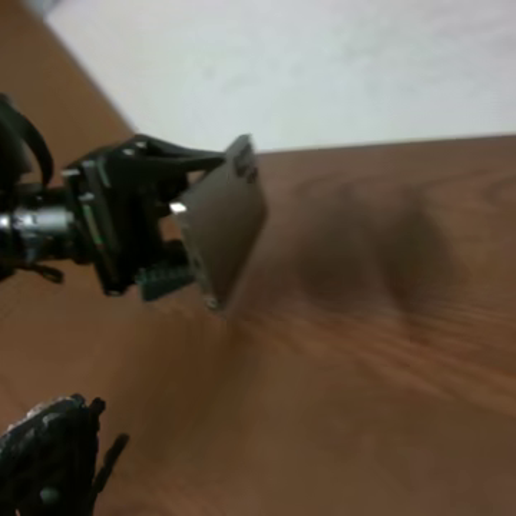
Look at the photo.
Is the phone seen at (x=225, y=222) less than 100 millimetres away from the gripper tips or not? Answer: no
